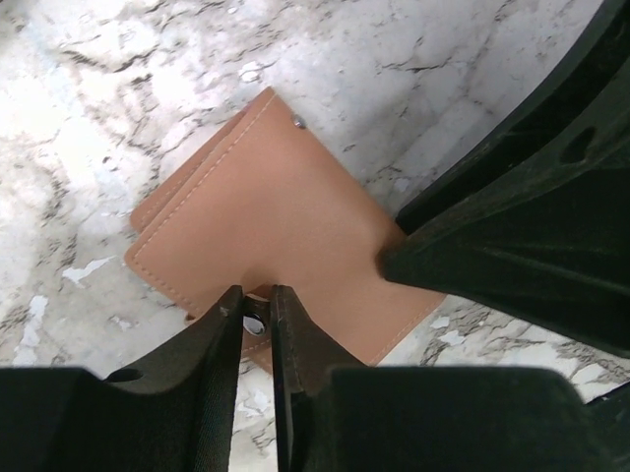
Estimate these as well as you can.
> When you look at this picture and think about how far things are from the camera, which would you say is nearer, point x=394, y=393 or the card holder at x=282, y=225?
That would be point x=394, y=393.
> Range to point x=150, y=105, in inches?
Approximately 5.8 in.
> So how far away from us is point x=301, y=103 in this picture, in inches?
About 6.3 in.
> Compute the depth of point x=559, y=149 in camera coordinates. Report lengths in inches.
It's roughly 4.1 in from the lens.
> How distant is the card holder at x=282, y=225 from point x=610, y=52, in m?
That's roughly 0.104 m.
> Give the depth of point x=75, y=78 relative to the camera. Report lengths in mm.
About 140 mm.
